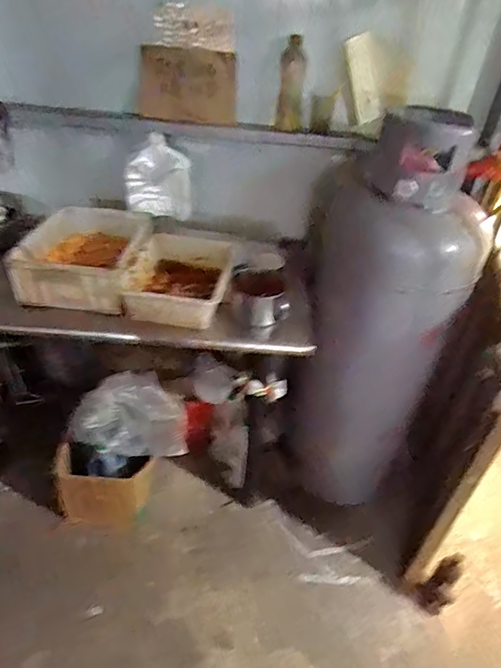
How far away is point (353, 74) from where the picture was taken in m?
1.145

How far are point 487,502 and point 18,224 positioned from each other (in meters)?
1.639

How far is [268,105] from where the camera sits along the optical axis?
1.395 metres

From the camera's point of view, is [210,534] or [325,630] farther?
[210,534]

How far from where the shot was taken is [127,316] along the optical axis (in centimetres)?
102.9

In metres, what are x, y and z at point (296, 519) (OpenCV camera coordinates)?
(0.140, 0.569, 1.403)

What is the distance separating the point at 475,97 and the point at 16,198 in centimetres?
126.9

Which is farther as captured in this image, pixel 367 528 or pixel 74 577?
pixel 367 528

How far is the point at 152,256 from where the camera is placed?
1166 mm

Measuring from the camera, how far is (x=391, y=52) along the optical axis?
1185mm

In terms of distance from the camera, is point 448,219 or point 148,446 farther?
point 148,446

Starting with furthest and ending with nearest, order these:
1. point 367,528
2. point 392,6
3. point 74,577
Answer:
point 367,528
point 74,577
point 392,6

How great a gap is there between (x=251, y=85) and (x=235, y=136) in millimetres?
230

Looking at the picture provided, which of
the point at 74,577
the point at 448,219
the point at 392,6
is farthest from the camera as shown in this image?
the point at 74,577

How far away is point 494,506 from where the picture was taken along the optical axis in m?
1.453

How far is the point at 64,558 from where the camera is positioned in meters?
1.279

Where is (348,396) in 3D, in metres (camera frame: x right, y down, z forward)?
(0.286, 0.184, 1.337)

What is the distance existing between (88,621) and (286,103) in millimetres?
1416

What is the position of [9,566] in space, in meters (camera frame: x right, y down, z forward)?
(-0.670, 0.646, 1.275)

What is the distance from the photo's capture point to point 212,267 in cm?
126.1

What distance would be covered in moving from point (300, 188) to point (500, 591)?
1.270 m

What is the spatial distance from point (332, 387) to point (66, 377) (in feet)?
2.663

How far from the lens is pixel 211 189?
1.266 metres
